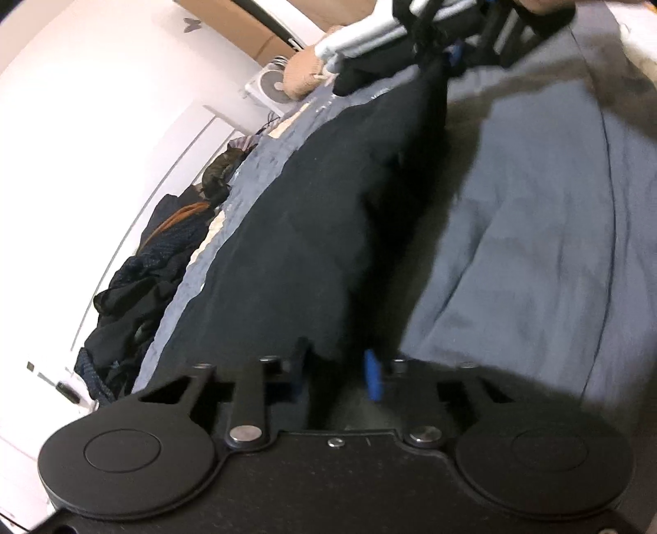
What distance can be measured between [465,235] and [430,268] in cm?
2.5

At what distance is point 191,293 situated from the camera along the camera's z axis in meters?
0.569

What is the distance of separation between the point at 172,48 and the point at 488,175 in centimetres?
232.8

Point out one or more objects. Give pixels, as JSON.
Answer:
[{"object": "grey-blue bed", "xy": [554, 214]}, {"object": "white wall", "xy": [82, 143]}, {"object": "dark garment", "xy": [311, 229]}]

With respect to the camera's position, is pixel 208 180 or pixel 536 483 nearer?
pixel 536 483

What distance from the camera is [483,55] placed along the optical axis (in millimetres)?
151

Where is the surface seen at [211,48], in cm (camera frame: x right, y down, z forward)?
(-88.3, -157.2, 161.6)

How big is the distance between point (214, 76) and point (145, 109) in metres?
0.523

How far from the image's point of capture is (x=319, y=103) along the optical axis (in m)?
0.727

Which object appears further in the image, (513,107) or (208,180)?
(208,180)

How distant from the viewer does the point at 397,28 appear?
33.4 cm

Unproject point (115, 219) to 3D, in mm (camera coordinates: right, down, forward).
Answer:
(-1257, -292, 1400)

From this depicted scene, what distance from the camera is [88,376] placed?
1.997ft

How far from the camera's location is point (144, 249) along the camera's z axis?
0.839 m

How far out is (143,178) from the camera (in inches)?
57.77

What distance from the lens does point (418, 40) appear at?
15.9 cm

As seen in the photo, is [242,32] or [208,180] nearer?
[208,180]

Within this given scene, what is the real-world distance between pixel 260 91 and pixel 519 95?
5.769 ft
